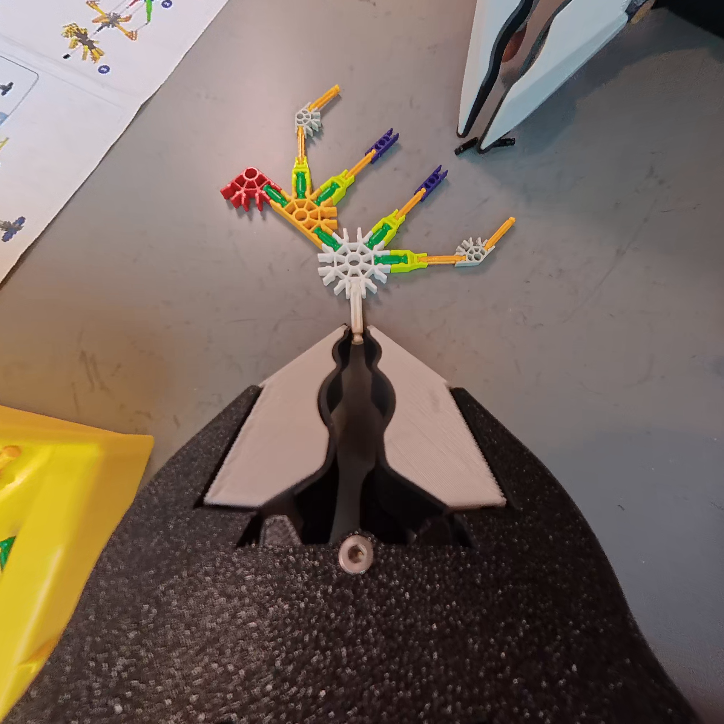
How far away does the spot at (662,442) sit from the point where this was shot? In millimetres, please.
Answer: About 145 millimetres
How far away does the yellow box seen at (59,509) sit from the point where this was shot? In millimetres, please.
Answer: About 91 millimetres
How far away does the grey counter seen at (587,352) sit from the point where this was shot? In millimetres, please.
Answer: About 154 millimetres
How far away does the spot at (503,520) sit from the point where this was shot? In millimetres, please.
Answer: About 62 millimetres
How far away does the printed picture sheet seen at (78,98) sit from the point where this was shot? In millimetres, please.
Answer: About 181 millimetres
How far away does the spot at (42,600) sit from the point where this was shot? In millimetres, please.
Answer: About 88 millimetres
